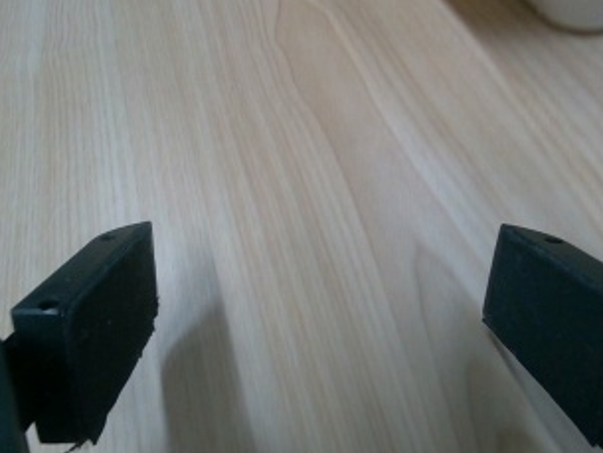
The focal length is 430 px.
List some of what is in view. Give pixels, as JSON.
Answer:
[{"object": "white box", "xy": [602, 6]}]

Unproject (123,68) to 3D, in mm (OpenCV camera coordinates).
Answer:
(-69, -62, 163)

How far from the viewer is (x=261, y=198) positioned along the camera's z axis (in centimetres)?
12.8

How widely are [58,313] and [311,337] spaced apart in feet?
0.205

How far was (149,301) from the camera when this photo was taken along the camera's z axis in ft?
0.287

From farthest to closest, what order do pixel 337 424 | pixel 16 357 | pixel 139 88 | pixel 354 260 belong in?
1. pixel 139 88
2. pixel 354 260
3. pixel 337 424
4. pixel 16 357

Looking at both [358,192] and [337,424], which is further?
[358,192]

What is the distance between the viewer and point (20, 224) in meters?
0.128

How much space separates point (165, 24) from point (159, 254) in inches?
4.26

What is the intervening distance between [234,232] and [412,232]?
1.96 inches

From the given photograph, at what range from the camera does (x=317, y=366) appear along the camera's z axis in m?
0.103

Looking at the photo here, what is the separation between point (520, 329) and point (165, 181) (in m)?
0.104

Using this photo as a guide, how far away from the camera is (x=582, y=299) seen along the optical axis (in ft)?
0.228

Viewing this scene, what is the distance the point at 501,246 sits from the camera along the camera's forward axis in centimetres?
8.8

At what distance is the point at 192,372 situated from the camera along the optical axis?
0.104 meters

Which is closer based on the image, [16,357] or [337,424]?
[16,357]

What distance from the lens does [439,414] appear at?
0.097 metres

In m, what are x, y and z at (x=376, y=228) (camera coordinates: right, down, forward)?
(0.021, 0.001, 0.122)
